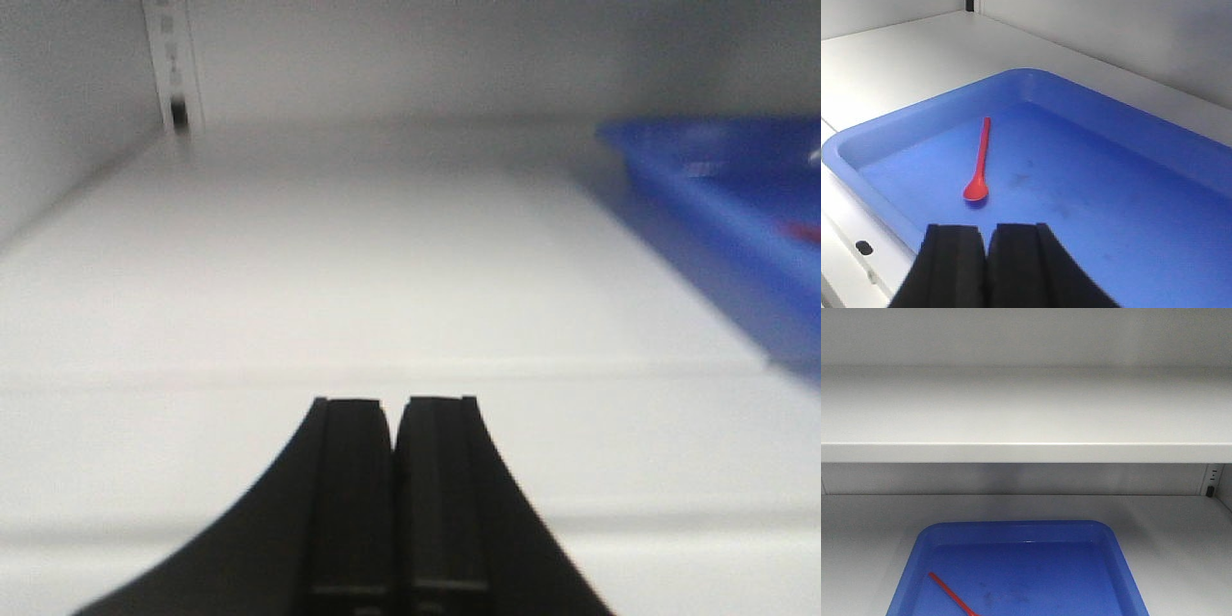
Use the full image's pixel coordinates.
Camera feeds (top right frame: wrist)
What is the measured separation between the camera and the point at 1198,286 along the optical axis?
32.2 centimetres

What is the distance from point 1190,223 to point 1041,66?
313 mm

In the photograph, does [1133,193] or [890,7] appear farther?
[890,7]

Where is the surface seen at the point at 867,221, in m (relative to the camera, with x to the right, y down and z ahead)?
(-0.117, 0.050, 0.345)

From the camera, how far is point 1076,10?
2.129 ft

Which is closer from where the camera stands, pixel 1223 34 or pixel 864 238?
pixel 864 238

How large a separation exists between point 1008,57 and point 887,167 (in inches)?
11.44

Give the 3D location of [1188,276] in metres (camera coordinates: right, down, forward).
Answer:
(0.105, 0.080, 0.328)

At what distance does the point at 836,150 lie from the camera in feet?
1.199

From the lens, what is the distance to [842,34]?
2.179 feet

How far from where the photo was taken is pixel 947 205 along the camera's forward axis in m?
0.366

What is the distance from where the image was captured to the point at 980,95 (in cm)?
47.7

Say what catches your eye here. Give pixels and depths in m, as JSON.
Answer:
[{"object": "red spoon", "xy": [976, 189], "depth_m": 0.379}, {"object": "blue tray", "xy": [1217, 169], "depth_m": 0.406}]

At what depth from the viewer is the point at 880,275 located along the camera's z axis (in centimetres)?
30.5

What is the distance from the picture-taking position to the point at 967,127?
464 millimetres

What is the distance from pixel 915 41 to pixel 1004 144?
0.297 meters

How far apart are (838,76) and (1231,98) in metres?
0.452

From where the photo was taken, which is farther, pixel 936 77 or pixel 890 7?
pixel 890 7
